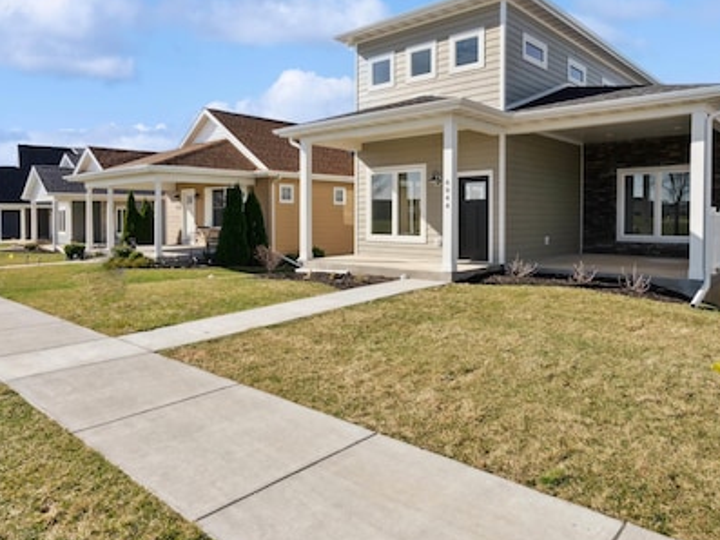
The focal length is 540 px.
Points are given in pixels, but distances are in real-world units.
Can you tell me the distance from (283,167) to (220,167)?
2.26 meters

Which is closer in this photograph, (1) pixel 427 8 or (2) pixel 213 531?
(2) pixel 213 531

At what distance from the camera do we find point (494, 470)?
3.67m

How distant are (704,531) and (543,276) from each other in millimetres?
8500

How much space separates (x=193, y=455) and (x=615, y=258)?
12.2 m

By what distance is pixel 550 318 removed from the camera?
7.70m

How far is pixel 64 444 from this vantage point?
3.95 meters

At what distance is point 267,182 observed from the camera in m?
18.8

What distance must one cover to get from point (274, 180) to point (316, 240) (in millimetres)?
2576

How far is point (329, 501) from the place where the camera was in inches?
128

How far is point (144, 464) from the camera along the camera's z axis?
12.0 feet

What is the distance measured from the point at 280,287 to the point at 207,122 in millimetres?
12996

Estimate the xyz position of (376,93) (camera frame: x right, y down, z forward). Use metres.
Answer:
(0.42, -4.73, 13.95)

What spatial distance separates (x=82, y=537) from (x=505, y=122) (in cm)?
1056

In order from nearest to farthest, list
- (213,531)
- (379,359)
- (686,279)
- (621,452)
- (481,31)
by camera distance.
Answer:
(213,531)
(621,452)
(379,359)
(686,279)
(481,31)

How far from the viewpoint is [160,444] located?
157 inches

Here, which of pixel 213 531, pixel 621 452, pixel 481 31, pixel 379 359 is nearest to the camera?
pixel 213 531

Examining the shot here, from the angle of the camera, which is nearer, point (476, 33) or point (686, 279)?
point (686, 279)

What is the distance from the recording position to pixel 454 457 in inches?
151

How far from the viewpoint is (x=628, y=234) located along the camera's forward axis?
46.5ft

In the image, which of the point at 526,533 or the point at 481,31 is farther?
the point at 481,31

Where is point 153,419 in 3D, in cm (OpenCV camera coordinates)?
(-170, 120, 445)

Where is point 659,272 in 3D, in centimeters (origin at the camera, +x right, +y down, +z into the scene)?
(560, 1, 1035)
